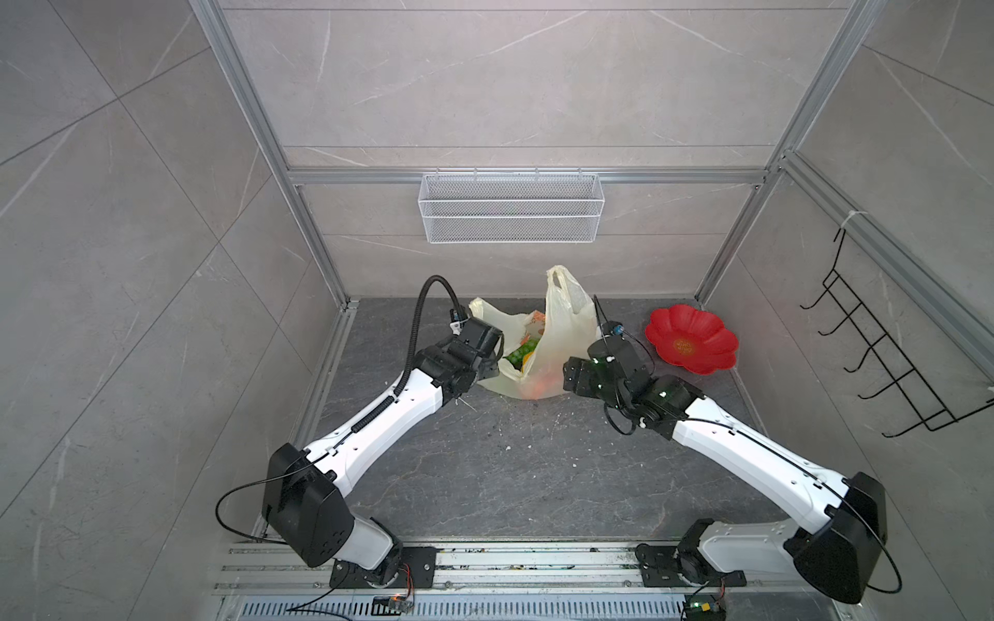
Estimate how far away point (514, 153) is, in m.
0.90
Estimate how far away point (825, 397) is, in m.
0.81
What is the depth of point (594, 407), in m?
0.98
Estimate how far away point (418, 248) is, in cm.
111.9
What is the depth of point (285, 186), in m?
0.93
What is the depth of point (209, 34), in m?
0.70
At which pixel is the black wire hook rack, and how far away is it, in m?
(934, 414), 0.592 m
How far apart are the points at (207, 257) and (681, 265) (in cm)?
120.0
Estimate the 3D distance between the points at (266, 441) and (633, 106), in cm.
112.8
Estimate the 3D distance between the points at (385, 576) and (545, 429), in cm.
45.9
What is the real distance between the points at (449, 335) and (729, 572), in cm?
83.6
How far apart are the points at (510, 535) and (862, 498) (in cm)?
59.5
